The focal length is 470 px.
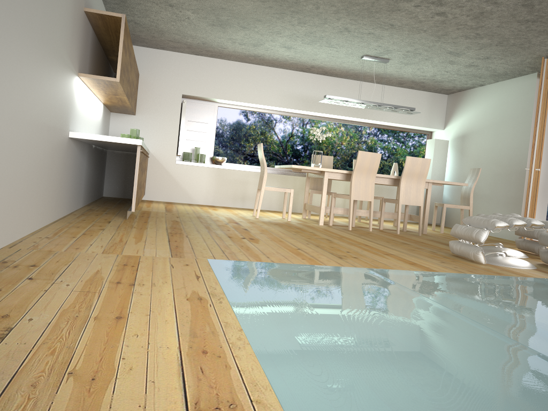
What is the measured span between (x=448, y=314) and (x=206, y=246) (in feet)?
6.15

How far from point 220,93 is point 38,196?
4832 millimetres

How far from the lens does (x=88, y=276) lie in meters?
2.27

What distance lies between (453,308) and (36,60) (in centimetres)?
292

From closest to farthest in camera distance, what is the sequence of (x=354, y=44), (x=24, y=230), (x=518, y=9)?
(x=24, y=230) → (x=518, y=9) → (x=354, y=44)

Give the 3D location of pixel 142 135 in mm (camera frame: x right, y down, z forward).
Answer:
(-2136, -909, 7680)

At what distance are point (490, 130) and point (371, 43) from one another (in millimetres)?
2811

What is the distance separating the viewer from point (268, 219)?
254 inches

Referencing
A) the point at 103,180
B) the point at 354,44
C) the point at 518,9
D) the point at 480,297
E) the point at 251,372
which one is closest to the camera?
the point at 251,372

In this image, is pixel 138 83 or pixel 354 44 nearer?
pixel 354 44

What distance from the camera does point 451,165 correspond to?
861cm

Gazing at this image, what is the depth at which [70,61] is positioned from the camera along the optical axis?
4.16 m

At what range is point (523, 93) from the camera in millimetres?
7035

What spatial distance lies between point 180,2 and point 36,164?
9.62 feet

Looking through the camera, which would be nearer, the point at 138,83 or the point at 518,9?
the point at 518,9

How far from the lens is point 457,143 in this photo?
27.8ft

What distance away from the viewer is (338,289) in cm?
253

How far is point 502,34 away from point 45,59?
477cm

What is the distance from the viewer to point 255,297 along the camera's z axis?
2.19m

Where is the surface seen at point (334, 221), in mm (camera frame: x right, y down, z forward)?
(916, 461, 7150)

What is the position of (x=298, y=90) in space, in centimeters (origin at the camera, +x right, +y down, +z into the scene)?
(43, -176, 825)

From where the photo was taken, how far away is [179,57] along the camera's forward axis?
25.4 ft

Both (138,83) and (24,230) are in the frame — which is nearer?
(24,230)
